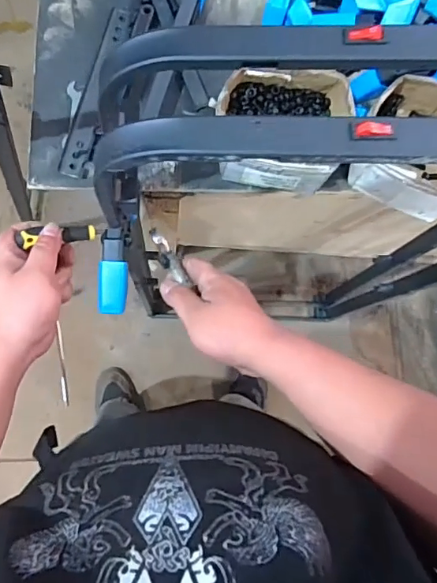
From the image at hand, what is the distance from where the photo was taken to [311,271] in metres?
1.477

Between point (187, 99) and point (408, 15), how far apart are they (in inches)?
12.17

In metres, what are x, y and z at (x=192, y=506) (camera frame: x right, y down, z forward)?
(-0.017, 0.127, 0.314)

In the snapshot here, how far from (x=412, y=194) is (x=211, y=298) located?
0.332 m

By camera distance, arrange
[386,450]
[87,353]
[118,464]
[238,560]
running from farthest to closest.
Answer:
[87,353] → [386,450] → [118,464] → [238,560]

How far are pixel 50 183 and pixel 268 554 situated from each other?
53.2 centimetres

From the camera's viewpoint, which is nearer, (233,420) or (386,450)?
(386,450)

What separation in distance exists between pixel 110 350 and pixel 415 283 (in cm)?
80.3

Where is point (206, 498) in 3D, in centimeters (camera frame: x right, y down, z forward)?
(-0.9, 12.4, 31.9)

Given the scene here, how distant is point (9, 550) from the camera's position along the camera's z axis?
0.288m

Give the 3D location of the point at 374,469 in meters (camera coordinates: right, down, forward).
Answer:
(0.112, 0.128, 0.397)

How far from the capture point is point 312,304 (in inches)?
56.80

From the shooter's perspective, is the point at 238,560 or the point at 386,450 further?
the point at 386,450

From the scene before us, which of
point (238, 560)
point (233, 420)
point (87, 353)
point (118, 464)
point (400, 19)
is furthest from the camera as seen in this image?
point (87, 353)

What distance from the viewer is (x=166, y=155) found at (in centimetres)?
34.0

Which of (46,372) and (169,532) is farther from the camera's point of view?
(46,372)

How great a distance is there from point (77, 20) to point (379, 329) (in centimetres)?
115.3

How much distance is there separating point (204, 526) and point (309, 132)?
0.260 metres

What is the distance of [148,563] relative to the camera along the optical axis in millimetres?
284

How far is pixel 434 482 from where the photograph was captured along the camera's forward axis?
0.370 meters

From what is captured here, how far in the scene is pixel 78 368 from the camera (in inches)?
53.50

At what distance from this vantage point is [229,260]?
1465 millimetres

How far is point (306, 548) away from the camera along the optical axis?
281 mm
